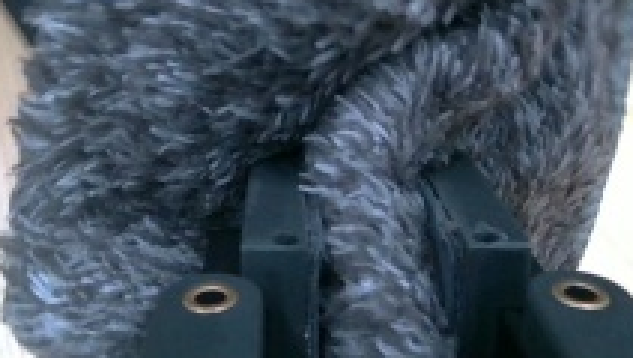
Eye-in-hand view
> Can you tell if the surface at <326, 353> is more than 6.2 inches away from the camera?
No
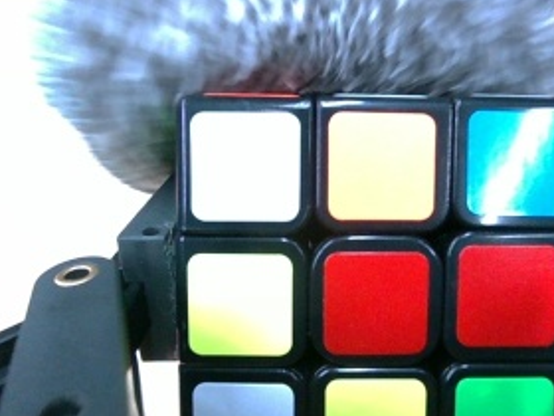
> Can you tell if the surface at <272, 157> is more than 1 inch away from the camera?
Yes
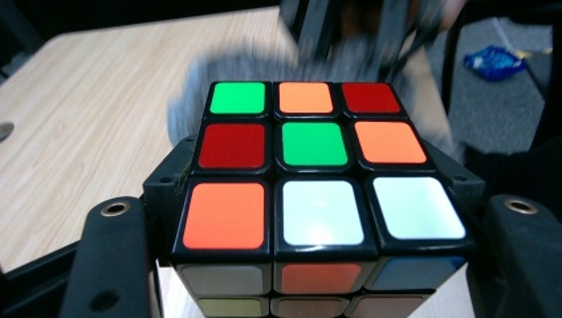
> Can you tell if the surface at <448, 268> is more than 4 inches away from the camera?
No
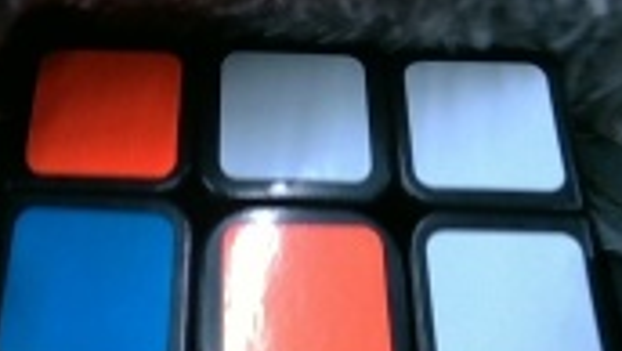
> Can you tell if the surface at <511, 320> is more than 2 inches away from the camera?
Yes
